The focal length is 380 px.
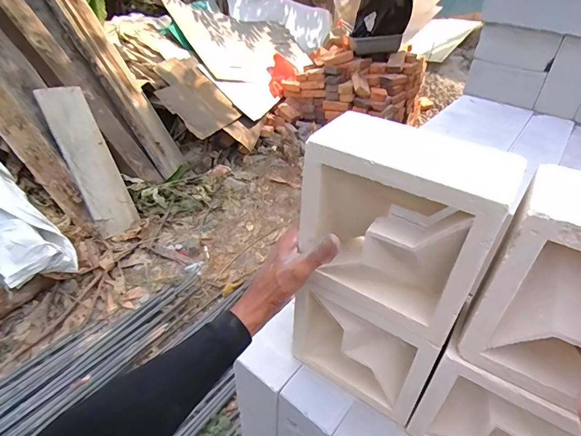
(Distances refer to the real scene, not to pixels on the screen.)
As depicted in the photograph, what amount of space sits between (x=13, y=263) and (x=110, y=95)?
2.395 ft

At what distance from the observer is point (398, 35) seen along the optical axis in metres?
1.719

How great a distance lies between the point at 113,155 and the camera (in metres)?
1.354

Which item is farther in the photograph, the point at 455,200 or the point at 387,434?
the point at 387,434

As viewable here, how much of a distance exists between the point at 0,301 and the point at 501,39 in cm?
143.4

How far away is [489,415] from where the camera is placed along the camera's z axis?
0.429 metres

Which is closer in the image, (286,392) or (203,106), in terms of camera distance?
(286,392)

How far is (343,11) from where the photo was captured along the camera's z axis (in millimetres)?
2274

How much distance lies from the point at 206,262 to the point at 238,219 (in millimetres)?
231

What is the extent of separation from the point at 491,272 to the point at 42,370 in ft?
3.379

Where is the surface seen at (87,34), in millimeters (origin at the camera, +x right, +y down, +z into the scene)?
(-705, -635, 1306)

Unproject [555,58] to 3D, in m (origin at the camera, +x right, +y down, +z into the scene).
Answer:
(0.619, -0.373, 0.880)

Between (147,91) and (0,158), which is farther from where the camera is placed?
(147,91)

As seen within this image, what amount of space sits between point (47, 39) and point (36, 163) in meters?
0.412

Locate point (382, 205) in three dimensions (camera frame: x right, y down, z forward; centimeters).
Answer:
(11.3, -1.5, 46.6)

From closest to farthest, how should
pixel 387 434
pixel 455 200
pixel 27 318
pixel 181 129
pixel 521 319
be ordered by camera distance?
pixel 455 200
pixel 521 319
pixel 387 434
pixel 27 318
pixel 181 129

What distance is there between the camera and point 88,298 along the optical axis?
1.102 meters

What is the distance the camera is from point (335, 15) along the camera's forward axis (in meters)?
2.320

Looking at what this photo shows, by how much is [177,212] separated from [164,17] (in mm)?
844

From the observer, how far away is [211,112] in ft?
5.180

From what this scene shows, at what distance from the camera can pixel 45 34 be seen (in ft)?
4.012

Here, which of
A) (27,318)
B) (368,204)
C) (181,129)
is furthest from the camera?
(181,129)

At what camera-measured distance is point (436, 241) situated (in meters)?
0.357
